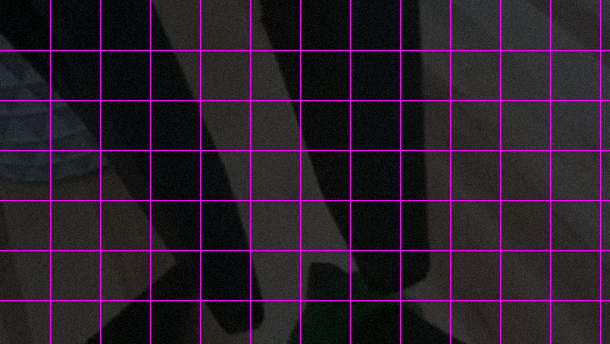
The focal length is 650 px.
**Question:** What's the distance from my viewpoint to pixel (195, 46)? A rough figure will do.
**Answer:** about 0.40 m

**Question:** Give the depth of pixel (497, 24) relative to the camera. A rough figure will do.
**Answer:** about 0.44 m

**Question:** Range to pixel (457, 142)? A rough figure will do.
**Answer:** about 0.37 m

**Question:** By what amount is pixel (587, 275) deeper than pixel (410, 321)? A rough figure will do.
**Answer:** about 0.23 m

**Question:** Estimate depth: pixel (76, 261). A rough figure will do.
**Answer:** about 0.30 m

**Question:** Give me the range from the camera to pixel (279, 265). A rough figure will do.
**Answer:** about 0.31 m

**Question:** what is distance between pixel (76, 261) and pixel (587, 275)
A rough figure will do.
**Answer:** about 0.24 m

